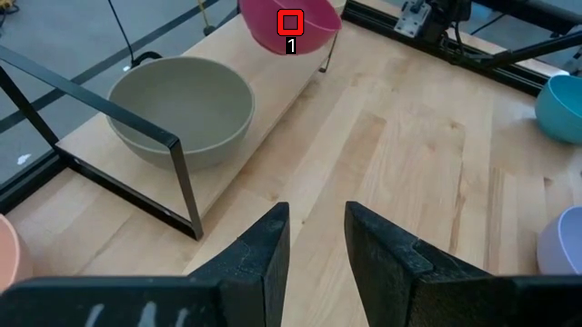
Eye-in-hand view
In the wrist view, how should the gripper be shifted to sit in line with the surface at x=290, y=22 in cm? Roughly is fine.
left by 1 cm; up by 10 cm
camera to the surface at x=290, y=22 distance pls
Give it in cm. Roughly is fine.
~35 cm
